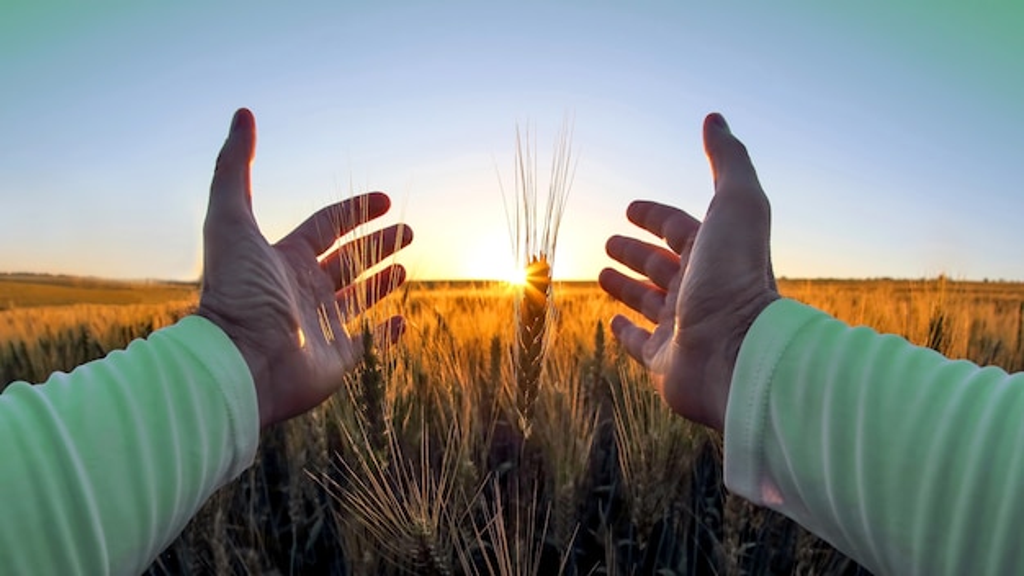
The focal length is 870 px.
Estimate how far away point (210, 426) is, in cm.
46.8
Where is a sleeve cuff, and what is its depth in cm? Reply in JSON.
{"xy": [758, 398], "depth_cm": 45.7}
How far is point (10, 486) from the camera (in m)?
0.385
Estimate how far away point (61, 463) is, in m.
0.401
